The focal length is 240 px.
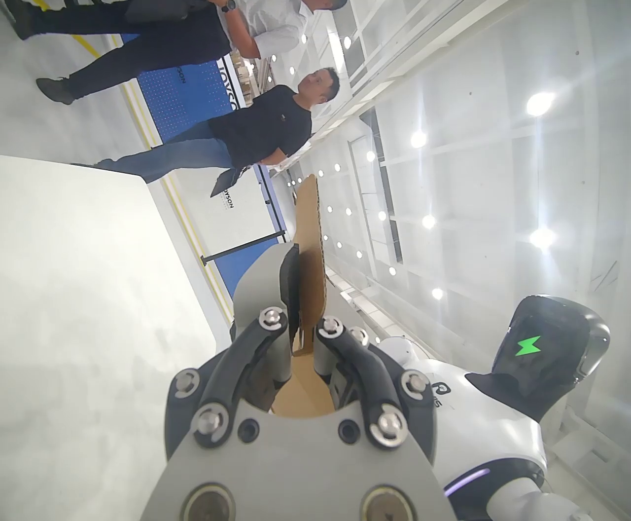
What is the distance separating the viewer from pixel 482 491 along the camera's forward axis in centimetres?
35.3

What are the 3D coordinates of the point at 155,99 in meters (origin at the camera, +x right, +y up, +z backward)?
(-1.707, 1.933, -2.626)

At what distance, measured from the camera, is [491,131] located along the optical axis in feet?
8.759

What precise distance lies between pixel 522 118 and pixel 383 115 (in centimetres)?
220.5

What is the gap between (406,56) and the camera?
281.4 centimetres

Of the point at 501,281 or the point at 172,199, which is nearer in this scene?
the point at 172,199

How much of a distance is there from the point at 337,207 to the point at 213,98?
14.985 ft

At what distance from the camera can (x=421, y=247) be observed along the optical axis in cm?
451.3

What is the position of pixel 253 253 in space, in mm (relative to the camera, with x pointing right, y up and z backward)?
(-669, 161, -3300)

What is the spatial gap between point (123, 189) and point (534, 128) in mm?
3619

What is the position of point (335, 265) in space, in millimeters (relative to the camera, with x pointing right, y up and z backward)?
(1121, -10, -7728)

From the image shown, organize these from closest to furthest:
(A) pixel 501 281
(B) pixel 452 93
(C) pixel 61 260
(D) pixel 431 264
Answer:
1. (C) pixel 61 260
2. (B) pixel 452 93
3. (A) pixel 501 281
4. (D) pixel 431 264

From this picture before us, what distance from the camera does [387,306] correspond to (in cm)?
604.5

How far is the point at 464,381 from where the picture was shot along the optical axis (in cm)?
48.9

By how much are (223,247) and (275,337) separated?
10.916ft

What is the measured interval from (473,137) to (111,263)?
12.807ft

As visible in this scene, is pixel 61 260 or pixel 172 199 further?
pixel 172 199

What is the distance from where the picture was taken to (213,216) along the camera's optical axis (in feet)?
10.158

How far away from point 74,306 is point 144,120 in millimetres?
3345

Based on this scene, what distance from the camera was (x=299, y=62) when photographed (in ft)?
16.260

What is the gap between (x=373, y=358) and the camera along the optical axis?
7.5 cm

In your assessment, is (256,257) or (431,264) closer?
(256,257)

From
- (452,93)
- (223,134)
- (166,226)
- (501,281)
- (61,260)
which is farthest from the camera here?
(501,281)
